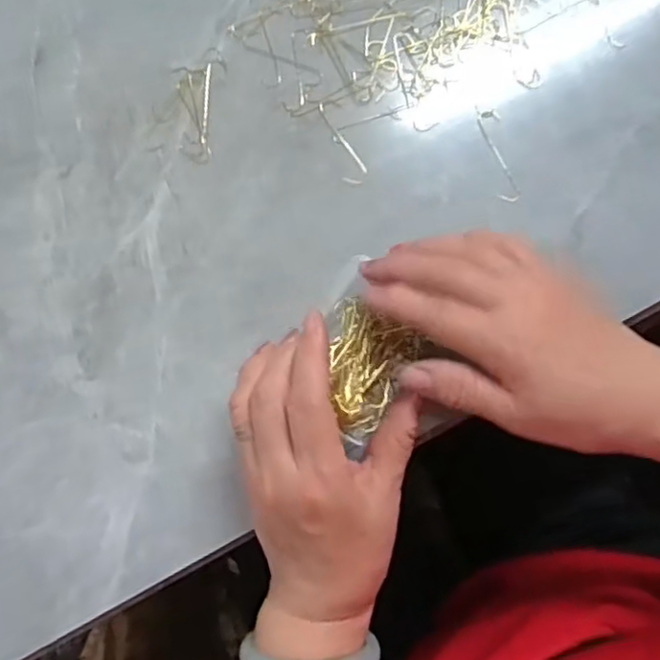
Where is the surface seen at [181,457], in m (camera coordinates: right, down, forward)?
(-0.081, 0.065, 0.373)

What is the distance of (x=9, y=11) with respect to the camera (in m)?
0.438

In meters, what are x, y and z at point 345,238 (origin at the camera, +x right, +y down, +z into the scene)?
(0.009, -0.058, 0.393)

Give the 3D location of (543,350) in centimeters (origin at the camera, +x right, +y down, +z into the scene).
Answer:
(9.9, 0.6, 31.3)

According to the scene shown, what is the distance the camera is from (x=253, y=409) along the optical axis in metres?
0.318

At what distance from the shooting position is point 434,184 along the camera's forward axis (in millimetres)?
398

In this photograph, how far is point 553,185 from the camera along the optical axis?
39.7 centimetres

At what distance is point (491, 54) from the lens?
0.416m

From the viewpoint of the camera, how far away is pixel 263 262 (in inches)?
15.47

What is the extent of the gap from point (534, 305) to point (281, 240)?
153mm

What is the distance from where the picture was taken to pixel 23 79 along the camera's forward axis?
0.427 meters

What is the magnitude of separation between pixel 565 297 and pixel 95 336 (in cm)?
26.1

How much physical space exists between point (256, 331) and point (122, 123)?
0.547 feet

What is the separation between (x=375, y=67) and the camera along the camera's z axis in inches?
16.37

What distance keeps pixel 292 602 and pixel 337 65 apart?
0.314 m

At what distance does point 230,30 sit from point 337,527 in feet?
1.059

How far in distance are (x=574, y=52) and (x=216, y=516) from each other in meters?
0.357

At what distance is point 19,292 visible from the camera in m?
0.395
